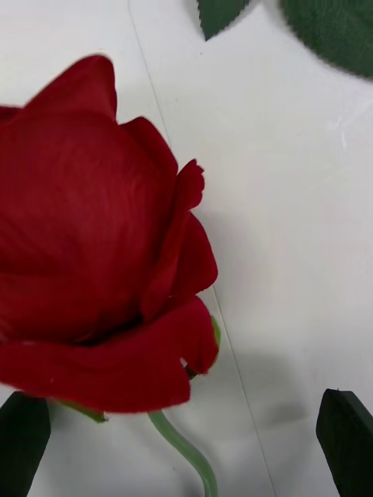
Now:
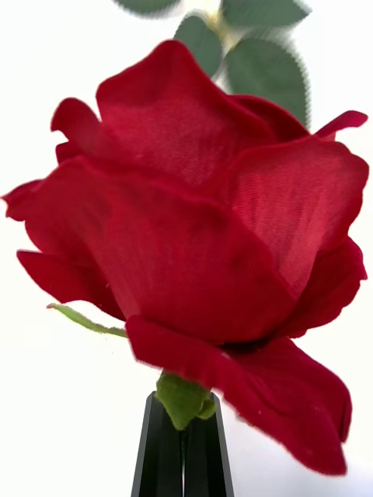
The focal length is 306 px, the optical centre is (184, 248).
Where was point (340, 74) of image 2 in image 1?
out of view
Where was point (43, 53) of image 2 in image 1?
out of view
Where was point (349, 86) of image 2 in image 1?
out of view
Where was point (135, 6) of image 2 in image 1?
out of view
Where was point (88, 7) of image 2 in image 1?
out of view
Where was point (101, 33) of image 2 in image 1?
out of view
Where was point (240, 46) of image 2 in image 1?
out of view
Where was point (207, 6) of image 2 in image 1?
out of view
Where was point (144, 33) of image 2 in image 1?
out of view
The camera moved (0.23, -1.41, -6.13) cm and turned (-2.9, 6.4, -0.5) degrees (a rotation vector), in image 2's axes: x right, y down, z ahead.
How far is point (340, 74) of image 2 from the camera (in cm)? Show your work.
In image 1: out of view, so can't triangulate
Estimated depth ≈ 21.2 cm
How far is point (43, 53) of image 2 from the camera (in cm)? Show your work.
In image 1: out of view, so can't triangulate
Estimated depth ≈ 17.7 cm
